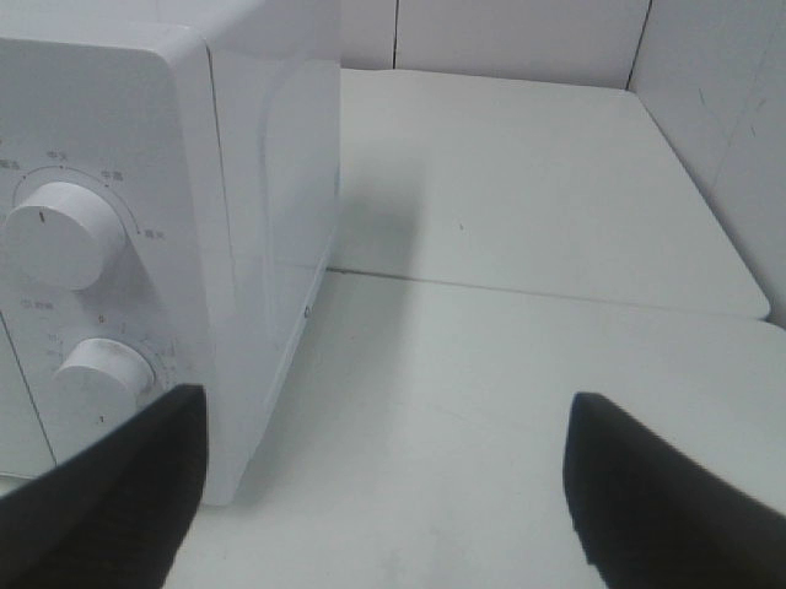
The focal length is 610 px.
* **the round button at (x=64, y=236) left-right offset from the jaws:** 11 centimetres left
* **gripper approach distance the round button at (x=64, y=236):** 11 centimetres
